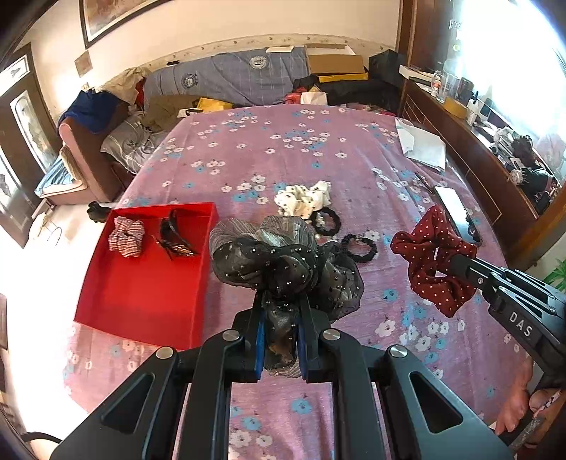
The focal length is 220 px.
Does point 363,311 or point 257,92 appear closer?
point 363,311

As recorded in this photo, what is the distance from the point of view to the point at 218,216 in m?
0.366

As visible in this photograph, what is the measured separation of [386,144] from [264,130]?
0.339 metres

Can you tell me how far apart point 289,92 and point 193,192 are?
1.352 meters

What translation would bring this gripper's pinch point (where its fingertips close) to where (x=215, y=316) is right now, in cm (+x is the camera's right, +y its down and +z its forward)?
(-8.9, 7.4, 14.2)

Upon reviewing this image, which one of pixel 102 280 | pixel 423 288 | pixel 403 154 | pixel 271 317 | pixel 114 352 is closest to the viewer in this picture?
pixel 271 317

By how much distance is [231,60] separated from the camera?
1221 millimetres

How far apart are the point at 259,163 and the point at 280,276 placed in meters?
0.404

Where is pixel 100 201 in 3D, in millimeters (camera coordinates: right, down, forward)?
(-1696, -325, 1499)

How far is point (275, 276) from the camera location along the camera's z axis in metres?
0.101

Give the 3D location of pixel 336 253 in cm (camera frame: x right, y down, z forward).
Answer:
(3.2, 1.0, 12.6)

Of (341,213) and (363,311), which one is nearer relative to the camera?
(363,311)

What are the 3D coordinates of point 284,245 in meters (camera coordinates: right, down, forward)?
(0.001, 0.004, 0.110)

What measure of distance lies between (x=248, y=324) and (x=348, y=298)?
62mm

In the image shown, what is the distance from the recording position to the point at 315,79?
3.673 ft

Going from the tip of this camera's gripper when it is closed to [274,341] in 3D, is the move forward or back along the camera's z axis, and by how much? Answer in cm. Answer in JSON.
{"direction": "back", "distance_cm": 3.2}

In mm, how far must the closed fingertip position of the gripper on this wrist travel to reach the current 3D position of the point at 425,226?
141

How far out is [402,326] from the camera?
0.828 ft

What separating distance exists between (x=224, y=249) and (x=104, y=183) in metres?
2.015

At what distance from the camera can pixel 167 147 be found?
1.731 feet

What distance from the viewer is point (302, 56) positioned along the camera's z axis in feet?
3.818

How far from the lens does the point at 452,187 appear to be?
0.408m

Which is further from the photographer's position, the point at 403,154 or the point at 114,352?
the point at 403,154

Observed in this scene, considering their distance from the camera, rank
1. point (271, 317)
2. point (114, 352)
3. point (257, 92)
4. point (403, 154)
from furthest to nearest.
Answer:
point (257, 92), point (403, 154), point (114, 352), point (271, 317)

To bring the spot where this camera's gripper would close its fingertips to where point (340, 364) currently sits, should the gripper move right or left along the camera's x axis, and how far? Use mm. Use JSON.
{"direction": "right", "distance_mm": 20}

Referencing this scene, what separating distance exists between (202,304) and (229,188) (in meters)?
0.235

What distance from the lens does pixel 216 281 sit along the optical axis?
11.93 inches
